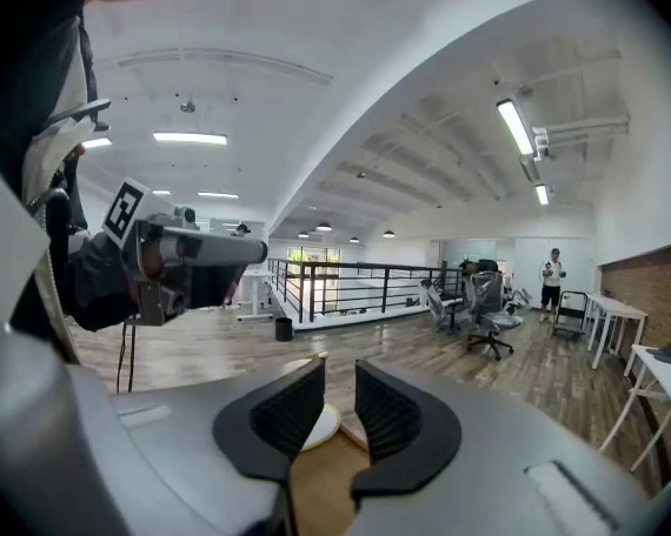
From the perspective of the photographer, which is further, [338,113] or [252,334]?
[252,334]

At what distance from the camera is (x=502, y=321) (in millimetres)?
1571

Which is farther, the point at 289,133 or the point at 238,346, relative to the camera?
the point at 289,133

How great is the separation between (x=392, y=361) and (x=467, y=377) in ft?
2.618

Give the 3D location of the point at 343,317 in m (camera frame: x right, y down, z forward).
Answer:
(0.127, 0.848, 2.929)

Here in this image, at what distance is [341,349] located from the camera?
198.6 cm

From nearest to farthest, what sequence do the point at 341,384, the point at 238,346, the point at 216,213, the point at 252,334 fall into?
the point at 341,384
the point at 238,346
the point at 252,334
the point at 216,213

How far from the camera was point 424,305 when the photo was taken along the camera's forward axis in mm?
2738

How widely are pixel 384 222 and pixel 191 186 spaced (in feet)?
21.573

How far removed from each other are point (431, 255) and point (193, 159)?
7409mm

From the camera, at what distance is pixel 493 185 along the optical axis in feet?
11.662

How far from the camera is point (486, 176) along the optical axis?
10.824 ft

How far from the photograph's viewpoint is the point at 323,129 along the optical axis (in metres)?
1.849

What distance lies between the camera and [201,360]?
1435 mm

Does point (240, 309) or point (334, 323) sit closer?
point (334, 323)

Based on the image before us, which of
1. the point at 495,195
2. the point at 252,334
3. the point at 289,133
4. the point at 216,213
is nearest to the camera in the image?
the point at 252,334

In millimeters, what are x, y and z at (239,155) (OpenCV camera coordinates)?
(-2451, -2866, 3803)

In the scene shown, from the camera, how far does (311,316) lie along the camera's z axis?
2582mm

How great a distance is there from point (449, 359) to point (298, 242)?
16.418 ft

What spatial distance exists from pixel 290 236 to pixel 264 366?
4596mm

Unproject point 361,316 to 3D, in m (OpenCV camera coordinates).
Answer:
(0.463, 0.858, 3.017)

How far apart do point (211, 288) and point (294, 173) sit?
354.5cm

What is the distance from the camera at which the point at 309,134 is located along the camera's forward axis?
7.932 feet
